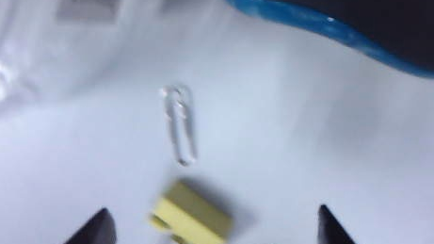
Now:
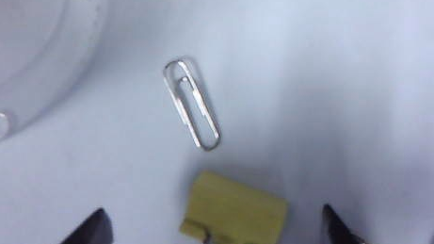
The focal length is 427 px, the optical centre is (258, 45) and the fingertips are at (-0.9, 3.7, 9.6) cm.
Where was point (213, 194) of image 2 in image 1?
[178, 201]
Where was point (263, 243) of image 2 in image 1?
out of view
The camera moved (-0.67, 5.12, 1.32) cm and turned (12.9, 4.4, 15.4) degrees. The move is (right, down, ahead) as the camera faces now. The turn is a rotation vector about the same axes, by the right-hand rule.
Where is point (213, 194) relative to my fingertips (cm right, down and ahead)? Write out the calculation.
In image 1: (178, 201)
Lens distortion: small
Without the rotation = (178, 201) rotated by (-12.9, -4.4, -15.4) degrees = (196, 348)
Shift in y = 348 - 194 = 154 px
Pixels from centre = 348 - 45 = 303 px
Depth = (focal length · move down - pixels from centre · move ahead) / shift = (427 · 5.12 - 303 · 1.32) / 154 = (2186.24 - 399.96) / 154 = 1786.28 / 154 = 11.6 cm
Right of the camera = (x - centre x) · depth / focal length = (213 - 258) · 11.6 / 427 = -1.2 cm
Down from the camera = (y - centre y) · depth / focal length = (194 - 45) · 11.6 / 427 = 4.0 cm
From the fingertips = (right, down, depth) - fingertips = (-1.2, 4.0, 11.6) - (-0.9, 3.7, 9.6) = (-0.3, 0.3, 2.0) cm
Between the fingers? no
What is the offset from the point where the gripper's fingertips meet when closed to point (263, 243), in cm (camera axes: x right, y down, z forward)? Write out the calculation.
In image 1: out of view, so can't triangulate
Depth ≈ 11.2 cm
Right of the camera = (x - centre x) · depth / focal length = (263 - 258) · 11.2 / 427 = 0.1 cm
Down from the camera = (y - centre y) · depth / focal length = (243 - 45) · 11.2 / 427 = 5.2 cm
From the fingertips = (right, down, depth) - fingertips = (0.1, 5.2, 11.2) - (-0.9, 3.7, 9.6) = (1.0, 1.5, 1.6) cm
Between the fingers? no
